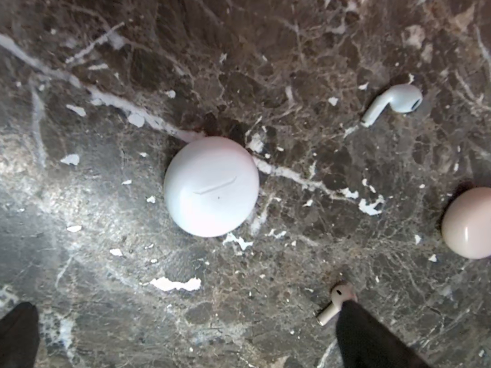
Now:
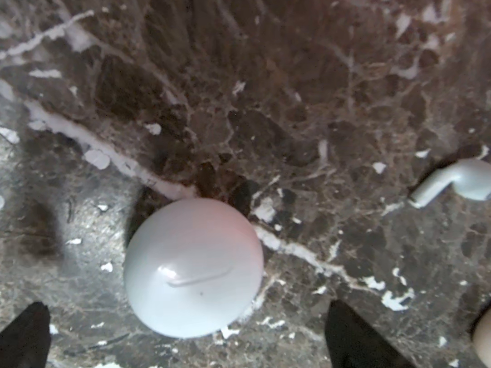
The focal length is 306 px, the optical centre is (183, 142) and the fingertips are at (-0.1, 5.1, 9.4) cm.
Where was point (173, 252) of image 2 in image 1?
[193, 170]
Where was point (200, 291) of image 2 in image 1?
[217, 196]
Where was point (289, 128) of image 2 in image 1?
[262, 81]
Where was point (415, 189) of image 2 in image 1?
[364, 114]
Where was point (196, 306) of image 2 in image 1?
[215, 207]
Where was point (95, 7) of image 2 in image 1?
[124, 19]
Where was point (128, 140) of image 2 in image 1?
[154, 104]
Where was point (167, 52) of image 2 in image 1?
[173, 41]
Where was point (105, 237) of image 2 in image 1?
[148, 177]
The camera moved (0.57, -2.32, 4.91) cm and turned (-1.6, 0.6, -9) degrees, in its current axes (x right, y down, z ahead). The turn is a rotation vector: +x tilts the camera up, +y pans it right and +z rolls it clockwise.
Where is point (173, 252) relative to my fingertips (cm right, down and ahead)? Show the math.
In image 1: (193, 170)
Lens distortion: small
Without the rotation = (193, 170) rotated by (1.6, -0.6, 9) degrees = (186, 162)
Disparity in y = 162 - 252 = -90 px
Pixels from centre = 162 - 142 = 20 px
Depth = (focal length × move down - pixels from centre × move ahead) / disparity = (306 × (-2.32) - 20 × 4.91) / (-90) = (-709.92 - 98.2) / (-90) = -808.12 / (-90) = 9.0 cm
Right of the camera ≈ -0.3 cm
Down from the camera ≈ 3.0 cm
From the fingertips = (right, down, depth) - fingertips = (-0.3, 3.0, 9.0) - (-0.1, 5.1, 9.4) = (-0.2, -2.1, -0.4) cm
Between the fingers? no
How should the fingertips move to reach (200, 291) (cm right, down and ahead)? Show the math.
In image 1: (217, 196)
Lens distortion: small
Without the rotation = (217, 196) rotated by (1.6, -0.6, 9) degrees = (205, 192)
Disparity in y = 192 - 291 = -99 px
Pixels from centre = 192 - 142 = 50 px
Depth = (focal length × move down - pixels from centre × move ahead) / disparity = (306 × (-2.32) - 50 × 4.91) / (-99) = (-709.92 - 245.5) / (-99) = -955.42 / (-99) = 9.7 cm
Right of the camera ≈ 0.5 cm
Down from the camera ≈ 4.4 cm
From the fingertips = (right, down, depth) - fingertips = (0.5, 4.4, 9.7) - (-0.1, 5.1, 9.4) = (0.6, -0.7, 0.3) cm
Between the fingers? maybe
